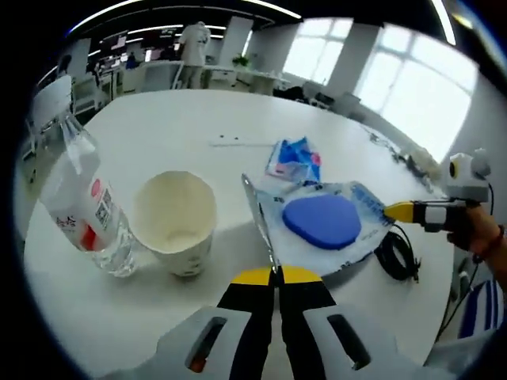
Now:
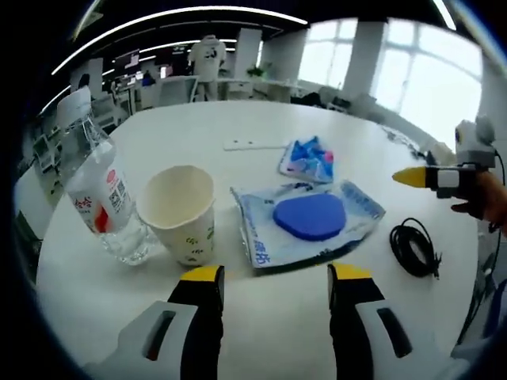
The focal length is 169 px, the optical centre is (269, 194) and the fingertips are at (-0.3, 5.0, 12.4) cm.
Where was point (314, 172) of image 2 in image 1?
[304, 176]
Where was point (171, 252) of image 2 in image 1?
[164, 263]
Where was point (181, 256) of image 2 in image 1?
[177, 268]
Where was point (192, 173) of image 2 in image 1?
[187, 181]
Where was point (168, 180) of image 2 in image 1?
[161, 187]
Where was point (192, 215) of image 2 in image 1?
[193, 231]
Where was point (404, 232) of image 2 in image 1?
[387, 237]
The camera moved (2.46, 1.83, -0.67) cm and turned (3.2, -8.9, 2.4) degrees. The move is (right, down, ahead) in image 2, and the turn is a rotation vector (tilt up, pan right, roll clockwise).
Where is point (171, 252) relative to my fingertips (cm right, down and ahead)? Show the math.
Match in image 1: (164, 263)
Lens distortion: noticeable, but triangulation still works here
With the camera's turn undone = (164, 263) rotated by (-3.2, 8.9, -2.4) degrees = (198, 272)
Disparity in x = 198 − 171 = 27 px
Pixels from centre = 198 − 269 = -71 px
Depth = (focal length × move right − pixels from centre × move ahead) / disparity = (169 × 2.46 − (-71) × (-0.67)) / 27 = (415.74 − 47.57) / 27 = 368.17 / 27 = 13.6 cm
Right of the camera ≈ -9.5 cm
Down from the camera ≈ 5.6 cm
Offset = (right, down, depth) − fingertips = (-9.5, 5.6, 13.6) − (-0.3, 5.0, 12.4) = (-9.2, 0.6, 1.2) cm
Is that point where the fingertips would close? no
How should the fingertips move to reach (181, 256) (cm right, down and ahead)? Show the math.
Match in image 1: (177, 268)
Lens distortion: noticeable, but triangulation still works here
With the camera's turn undone = (177, 268) rotated by (-3.2, 8.9, -2.4) degrees = (210, 277)
Disparity in x = 210 − 181 = 29 px
Pixels from centre = 210 − 269 = -59 px
Depth = (focal length × move right − pixels from centre × move ahead) / disparity = (169 × 2.46 − (-59) × (-0.67)) / 29 = (415.74 − 39.53) / 29 = 376.21 / 29 = 13.0 cm
Right of the camera ≈ -8.0 cm
Down from the camera ≈ 5.5 cm
Offset = (right, down, depth) − fingertips = (-8.0, 5.5, 13.0) − (-0.3, 5.0, 12.4) = (-7.7, 0.5, 0.6) cm
Is that point where the fingertips would close? no
